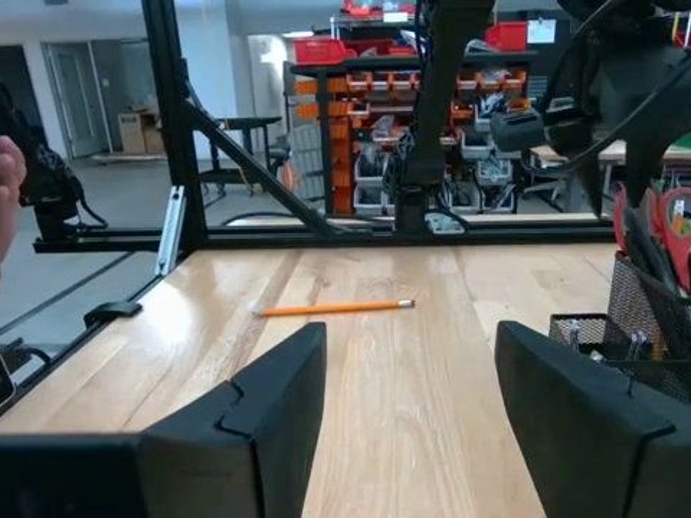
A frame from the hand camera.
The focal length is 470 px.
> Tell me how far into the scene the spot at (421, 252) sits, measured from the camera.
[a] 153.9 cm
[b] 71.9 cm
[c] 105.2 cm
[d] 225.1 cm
b
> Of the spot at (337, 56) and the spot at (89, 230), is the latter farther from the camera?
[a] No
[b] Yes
a
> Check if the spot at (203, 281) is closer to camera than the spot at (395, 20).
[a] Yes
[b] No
a
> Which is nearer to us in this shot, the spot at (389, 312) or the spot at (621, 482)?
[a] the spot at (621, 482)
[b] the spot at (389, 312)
a
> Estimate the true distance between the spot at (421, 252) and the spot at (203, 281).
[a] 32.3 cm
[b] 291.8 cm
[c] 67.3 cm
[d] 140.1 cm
a
